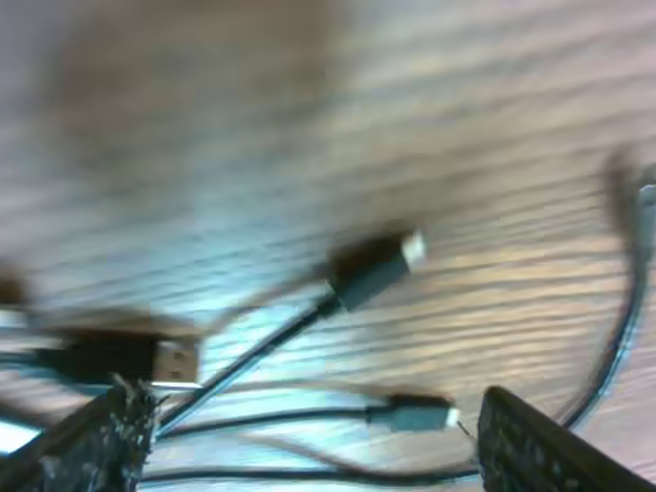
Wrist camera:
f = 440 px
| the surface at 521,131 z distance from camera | 12 cm |
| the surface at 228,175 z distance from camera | 11 cm |
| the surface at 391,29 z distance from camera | 10 cm |
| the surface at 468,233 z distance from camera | 13 cm |
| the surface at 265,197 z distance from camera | 11 cm |
